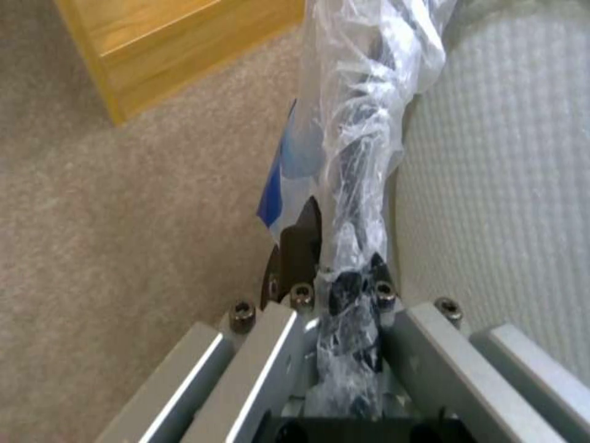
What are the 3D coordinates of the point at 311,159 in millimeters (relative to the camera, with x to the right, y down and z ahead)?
(8, -22, 142)

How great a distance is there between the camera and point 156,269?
37.0 centimetres

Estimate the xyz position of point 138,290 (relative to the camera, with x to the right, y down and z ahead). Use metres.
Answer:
(-0.186, 0.061, 0.360)

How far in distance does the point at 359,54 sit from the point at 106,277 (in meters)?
0.360

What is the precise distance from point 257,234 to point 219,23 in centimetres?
22.6

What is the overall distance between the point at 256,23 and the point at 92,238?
32.3 centimetres

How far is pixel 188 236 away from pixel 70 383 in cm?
17.1

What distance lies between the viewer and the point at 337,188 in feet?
0.375

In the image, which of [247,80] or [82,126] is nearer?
[82,126]

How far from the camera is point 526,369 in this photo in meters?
0.072

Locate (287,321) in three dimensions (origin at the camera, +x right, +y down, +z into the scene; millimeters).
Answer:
(-2, 22, 89)

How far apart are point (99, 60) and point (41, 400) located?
0.929ft

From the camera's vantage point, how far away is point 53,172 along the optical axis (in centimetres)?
38.2

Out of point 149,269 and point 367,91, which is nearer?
point 367,91

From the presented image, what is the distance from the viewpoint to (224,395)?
68 millimetres

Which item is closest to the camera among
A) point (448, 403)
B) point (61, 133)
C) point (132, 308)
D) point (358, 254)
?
point (448, 403)

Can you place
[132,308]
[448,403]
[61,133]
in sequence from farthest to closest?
1. [61,133]
2. [132,308]
3. [448,403]

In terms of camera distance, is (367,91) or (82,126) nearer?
(367,91)

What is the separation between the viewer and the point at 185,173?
1.354ft

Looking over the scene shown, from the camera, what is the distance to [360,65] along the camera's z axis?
0.384 feet

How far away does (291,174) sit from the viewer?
15.7 centimetres

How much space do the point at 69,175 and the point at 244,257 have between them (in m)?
0.238

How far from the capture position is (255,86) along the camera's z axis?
475 millimetres
